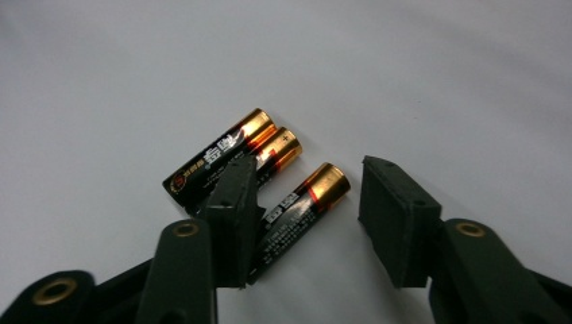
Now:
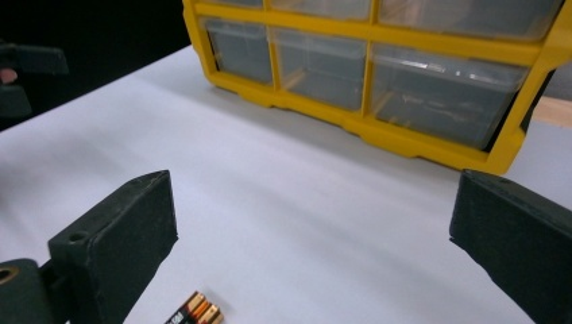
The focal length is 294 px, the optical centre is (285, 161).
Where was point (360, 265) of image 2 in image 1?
[549, 105]
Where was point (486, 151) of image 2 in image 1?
out of view
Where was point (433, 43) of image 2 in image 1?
out of view
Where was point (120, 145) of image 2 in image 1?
out of view
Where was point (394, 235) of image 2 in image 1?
out of view
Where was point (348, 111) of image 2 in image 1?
out of view
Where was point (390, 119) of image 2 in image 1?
out of view
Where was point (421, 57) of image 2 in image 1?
out of view
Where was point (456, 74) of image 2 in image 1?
out of view
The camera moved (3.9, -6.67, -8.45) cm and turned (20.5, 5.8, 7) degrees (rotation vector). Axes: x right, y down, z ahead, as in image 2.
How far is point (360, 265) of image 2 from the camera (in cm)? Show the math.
In image 1: (549, 105)
Lens distortion: small
Corrected for the turn = (549, 105) rotated by (-20.5, -5.8, -7) degrees = (493, 184)
Disparity in x = 493 − 360 = 133 px
Pixels from centre = 493 − 285 = 208 px
Depth = (focal length × move right − pixels from centre × move ahead) / disparity = (294 × 3.9 − 208 × (-8.45)) / 133 = (1146.6 − (-1757.6)) / 133 = 2904.2 / 133 = 21.8 cm
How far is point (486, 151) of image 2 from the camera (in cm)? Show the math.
In image 1: out of view, so can't triangulate
Depth by eye ≈ 25.3 cm
